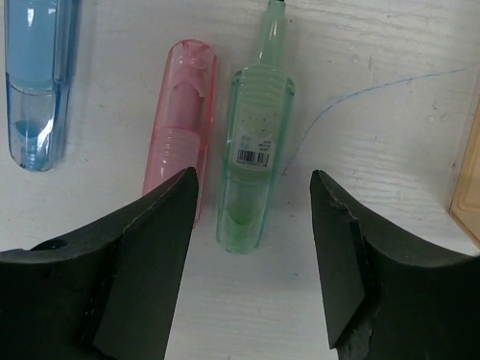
(1) Need the left-right offset of the pink marker wrt the fingertips. [cm]
Solution: About 2.9 cm to the left.
(2) Along the gripper's forward direction, how far do the fingertips have left to the pink marker? [cm]
Solution: 2.6 cm from the fingertips.
